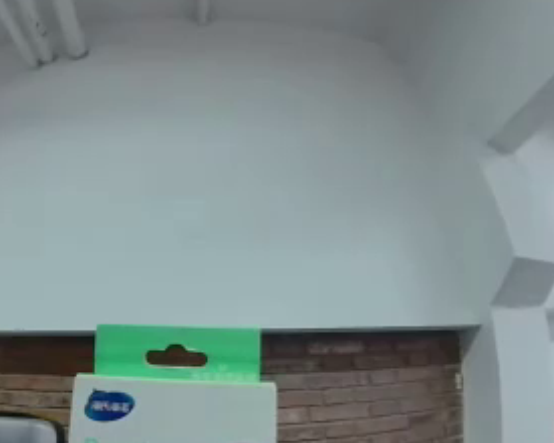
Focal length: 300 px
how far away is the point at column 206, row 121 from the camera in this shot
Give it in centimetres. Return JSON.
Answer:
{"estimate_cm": 125.0}
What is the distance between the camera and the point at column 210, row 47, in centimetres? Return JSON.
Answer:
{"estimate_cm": 152.7}
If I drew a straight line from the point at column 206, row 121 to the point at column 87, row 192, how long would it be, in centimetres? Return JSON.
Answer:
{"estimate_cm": 55.0}
